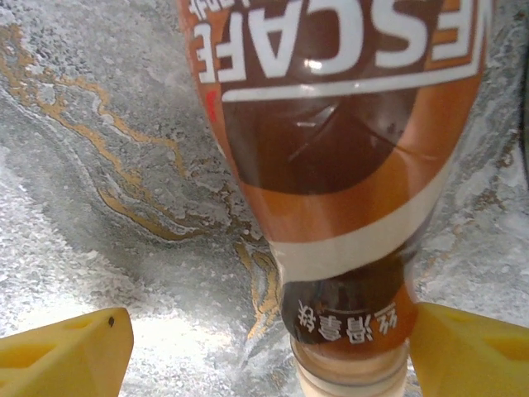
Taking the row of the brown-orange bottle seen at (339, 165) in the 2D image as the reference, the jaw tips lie below it.
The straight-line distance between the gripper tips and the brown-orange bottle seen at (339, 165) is 0.059 metres.
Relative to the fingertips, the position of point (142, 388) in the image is lower.
